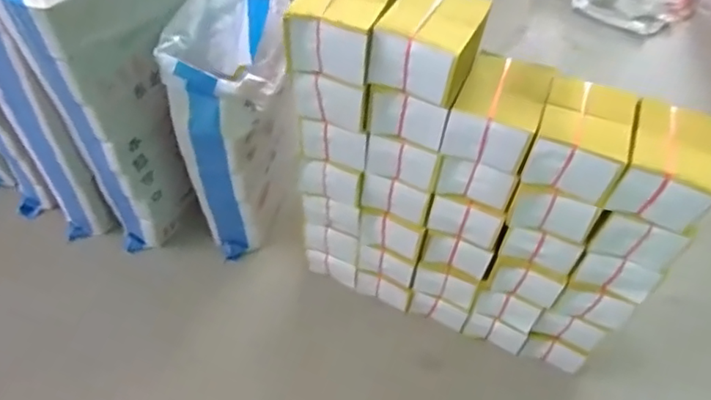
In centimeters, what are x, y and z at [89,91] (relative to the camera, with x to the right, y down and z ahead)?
(-55.7, -22.3, 117.7)

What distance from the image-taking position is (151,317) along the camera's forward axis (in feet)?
5.14

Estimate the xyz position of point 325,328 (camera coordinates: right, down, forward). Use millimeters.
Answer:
(-83, 362, 1514)

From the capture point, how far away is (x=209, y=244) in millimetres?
1595

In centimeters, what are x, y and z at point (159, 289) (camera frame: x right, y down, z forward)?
(-57.0, 26.2, 158.2)

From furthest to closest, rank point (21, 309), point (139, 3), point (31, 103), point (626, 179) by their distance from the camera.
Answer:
point (21, 309), point (31, 103), point (139, 3), point (626, 179)

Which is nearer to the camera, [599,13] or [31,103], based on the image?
[31,103]

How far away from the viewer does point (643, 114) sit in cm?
106.1

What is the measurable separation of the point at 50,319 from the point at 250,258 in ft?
1.94

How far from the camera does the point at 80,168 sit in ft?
4.80

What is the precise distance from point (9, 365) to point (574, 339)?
4.811 ft

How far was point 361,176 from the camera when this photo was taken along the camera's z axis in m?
1.25

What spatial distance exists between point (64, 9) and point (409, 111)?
669 millimetres

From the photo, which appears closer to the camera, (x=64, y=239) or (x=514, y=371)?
(x=514, y=371)

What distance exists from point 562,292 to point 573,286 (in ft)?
0.10

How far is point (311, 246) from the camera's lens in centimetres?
147.8

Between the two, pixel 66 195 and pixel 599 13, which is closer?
pixel 66 195

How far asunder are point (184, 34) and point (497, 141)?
0.71m

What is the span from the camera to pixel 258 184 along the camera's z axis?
146.0 centimetres

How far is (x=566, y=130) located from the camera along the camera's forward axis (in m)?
1.02

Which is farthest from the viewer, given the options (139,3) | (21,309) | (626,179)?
(21,309)

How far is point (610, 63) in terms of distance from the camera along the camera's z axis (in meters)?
2.18

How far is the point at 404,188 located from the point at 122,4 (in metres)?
0.70
